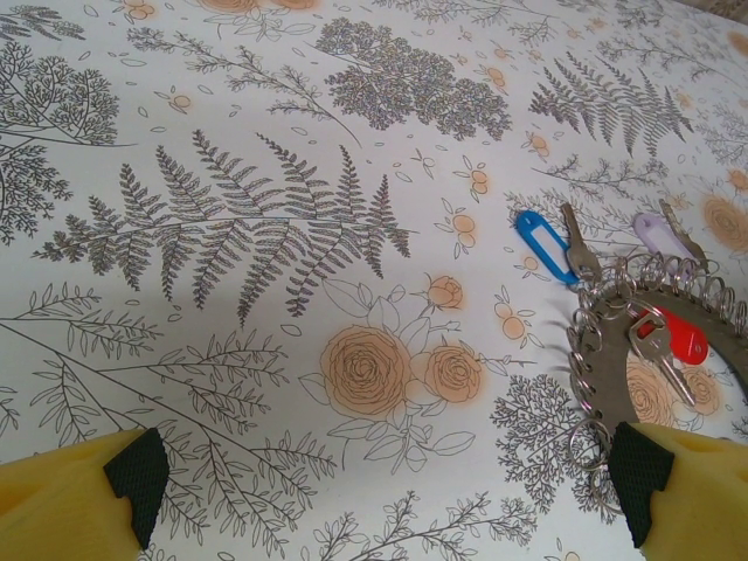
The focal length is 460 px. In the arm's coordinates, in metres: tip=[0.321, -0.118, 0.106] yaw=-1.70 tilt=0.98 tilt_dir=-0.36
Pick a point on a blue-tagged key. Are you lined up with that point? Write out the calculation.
Blue-tagged key: pixel (542, 241)
Where the gripper would land if lowered vertically: (309, 482)
Error right in the picture ≈ 0.125 m
Error up in the picture ≈ 0.126 m
Picture right, in the arm's axes = (cos(yaw), sin(yaw)) = (cos(-1.70), sin(-1.70)) = (-0.129, -0.992)
Picture up, in the arm's axes = (-sin(yaw), cos(yaw)) = (0.992, -0.129)
Move = error right × picture right + error up × picture up = 0.125 × (-0.129, -0.992) + 0.126 × (0.992, -0.129) = (0.109, -0.140) m
Goal = tip + move = (0.321, -0.118) + (0.109, -0.140) = (0.430, -0.258) m
Length of the move = √(0.109² + (-0.140)²) = 0.177 m
Lined up (within 0.02 m)? 0.177 ≥ 0.02, so no
